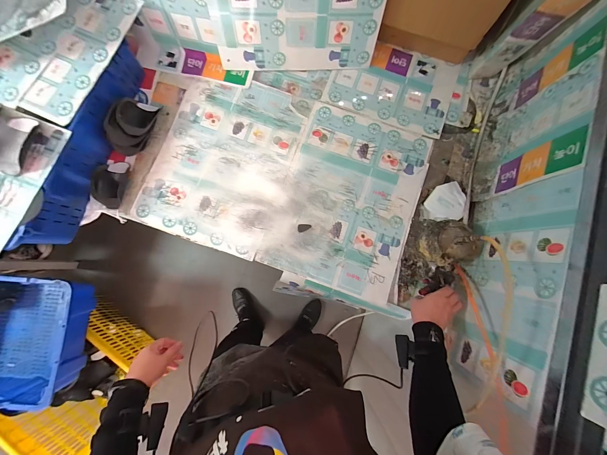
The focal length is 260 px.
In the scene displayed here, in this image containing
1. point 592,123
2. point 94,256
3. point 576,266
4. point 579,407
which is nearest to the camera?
point 579,407

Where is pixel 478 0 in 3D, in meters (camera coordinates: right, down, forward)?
(0.439, -0.570, 0.652)

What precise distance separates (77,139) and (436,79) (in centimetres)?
105.9

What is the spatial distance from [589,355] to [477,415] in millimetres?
205

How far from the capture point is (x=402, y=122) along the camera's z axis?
2.690 feet

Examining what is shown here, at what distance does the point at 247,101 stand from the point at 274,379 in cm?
76.6

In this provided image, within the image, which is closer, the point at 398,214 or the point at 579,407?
the point at 579,407

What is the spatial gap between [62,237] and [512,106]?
4.327 ft

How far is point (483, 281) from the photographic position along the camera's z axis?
64.5 centimetres

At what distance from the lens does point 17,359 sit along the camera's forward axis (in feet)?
3.403

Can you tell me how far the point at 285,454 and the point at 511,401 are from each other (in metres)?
0.446

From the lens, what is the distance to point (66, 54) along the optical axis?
664 millimetres

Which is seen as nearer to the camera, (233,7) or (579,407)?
(579,407)

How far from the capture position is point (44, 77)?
653 millimetres

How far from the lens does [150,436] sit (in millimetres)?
459

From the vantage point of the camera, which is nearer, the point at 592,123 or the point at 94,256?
the point at 592,123

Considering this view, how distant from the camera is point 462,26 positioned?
708 millimetres

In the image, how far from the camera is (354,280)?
736 mm

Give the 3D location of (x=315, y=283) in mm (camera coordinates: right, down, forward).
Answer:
(34, 162, 747)

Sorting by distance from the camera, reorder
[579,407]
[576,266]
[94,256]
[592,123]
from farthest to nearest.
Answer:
[94,256] → [592,123] → [576,266] → [579,407]

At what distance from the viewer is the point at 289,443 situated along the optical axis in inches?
11.20

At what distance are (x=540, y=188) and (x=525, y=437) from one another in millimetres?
471

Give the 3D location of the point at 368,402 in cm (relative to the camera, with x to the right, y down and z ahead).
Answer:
(26.9, 72.3, 107.3)
